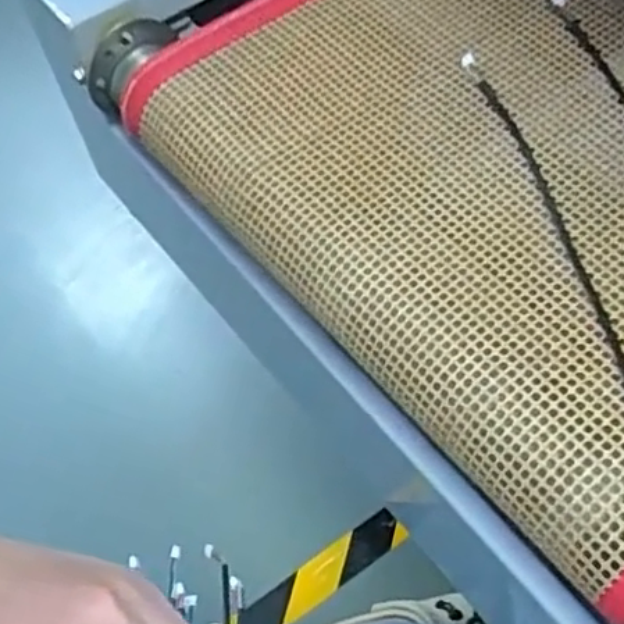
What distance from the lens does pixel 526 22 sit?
0.491m

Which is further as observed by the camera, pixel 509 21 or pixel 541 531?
pixel 509 21

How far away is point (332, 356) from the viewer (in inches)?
17.85

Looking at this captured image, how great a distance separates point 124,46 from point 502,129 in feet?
0.758

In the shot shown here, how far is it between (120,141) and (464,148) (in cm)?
23.8

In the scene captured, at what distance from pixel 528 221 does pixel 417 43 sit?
0.455ft

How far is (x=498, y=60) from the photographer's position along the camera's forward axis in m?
0.479

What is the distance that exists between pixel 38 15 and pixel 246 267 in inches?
8.43

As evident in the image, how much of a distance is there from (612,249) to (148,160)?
29.2 cm

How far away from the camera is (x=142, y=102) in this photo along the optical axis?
498mm

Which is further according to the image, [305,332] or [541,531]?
[305,332]

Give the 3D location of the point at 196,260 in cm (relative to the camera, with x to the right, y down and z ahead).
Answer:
(-7.7, -3.4, 58.1)

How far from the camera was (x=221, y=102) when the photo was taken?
1.616 feet

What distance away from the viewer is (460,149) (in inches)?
17.83

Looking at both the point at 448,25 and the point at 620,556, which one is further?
the point at 448,25

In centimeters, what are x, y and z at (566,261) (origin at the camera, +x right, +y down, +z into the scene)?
(12.0, -2.3, 40.0)

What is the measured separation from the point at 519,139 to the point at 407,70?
0.264 feet

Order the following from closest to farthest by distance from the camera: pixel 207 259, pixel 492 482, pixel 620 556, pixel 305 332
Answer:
pixel 620 556
pixel 492 482
pixel 305 332
pixel 207 259

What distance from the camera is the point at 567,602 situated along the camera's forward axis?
37.0 centimetres

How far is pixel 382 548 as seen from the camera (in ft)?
3.064

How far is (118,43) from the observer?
0.523 m

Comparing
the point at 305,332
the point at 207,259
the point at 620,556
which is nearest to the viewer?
the point at 620,556

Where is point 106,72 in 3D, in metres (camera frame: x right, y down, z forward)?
(-0.122, -0.142, 0.527)
